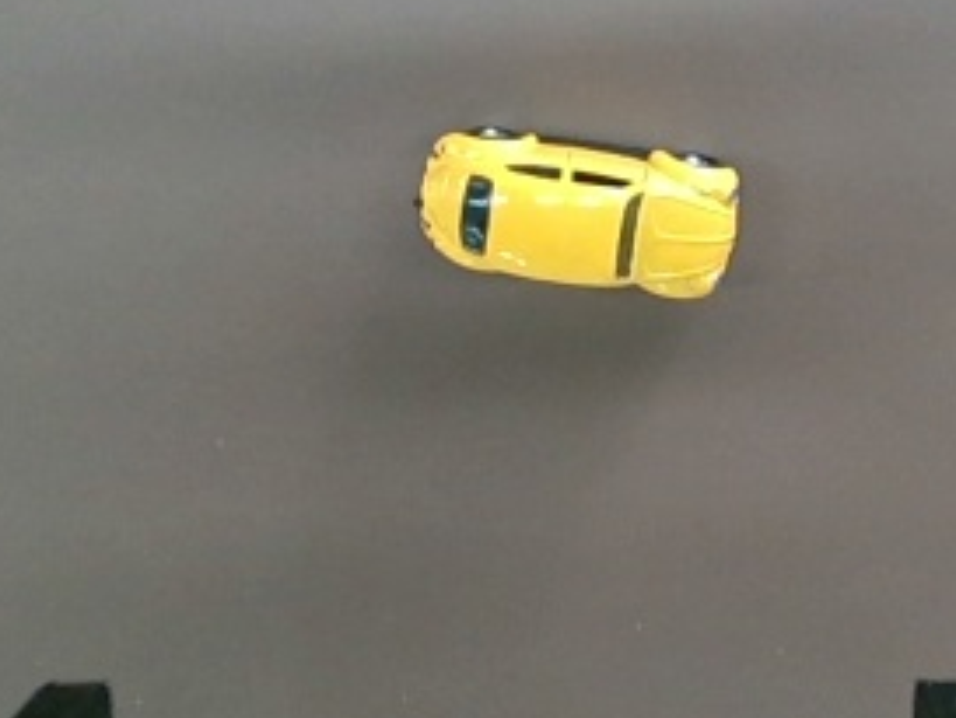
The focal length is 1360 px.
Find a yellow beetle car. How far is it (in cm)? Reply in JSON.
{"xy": [548, 208], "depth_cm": 43.3}
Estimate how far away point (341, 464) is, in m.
0.494
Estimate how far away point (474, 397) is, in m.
0.488
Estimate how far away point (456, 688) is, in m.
0.520
